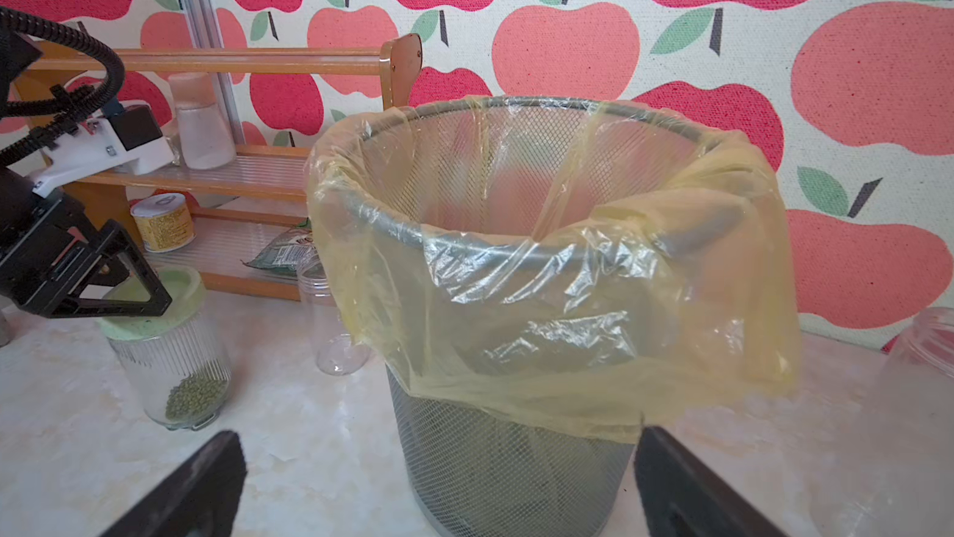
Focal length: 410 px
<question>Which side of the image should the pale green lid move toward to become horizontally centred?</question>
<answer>right</answer>
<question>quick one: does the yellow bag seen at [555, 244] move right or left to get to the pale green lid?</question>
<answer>left</answer>
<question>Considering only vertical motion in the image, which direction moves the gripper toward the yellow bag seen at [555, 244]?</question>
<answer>up</answer>
